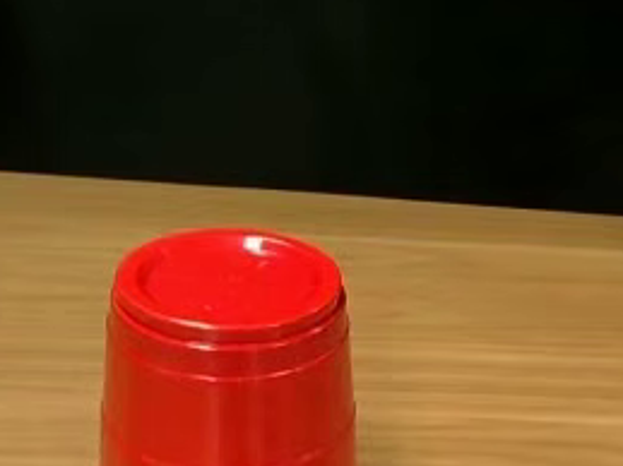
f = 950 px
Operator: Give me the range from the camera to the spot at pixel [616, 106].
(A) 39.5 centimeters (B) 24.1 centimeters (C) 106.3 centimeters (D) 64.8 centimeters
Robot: (D) 64.8 centimeters
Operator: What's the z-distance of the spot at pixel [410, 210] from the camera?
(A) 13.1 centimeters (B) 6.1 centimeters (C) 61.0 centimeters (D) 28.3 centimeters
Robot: (C) 61.0 centimeters
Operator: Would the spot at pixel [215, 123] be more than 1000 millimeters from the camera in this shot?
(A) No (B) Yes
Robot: (A) No
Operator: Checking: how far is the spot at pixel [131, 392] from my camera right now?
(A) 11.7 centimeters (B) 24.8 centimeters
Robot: (B) 24.8 centimeters
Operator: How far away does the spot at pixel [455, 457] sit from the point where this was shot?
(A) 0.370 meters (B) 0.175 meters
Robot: (A) 0.370 meters
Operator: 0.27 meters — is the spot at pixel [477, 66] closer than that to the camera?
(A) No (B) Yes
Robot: (A) No
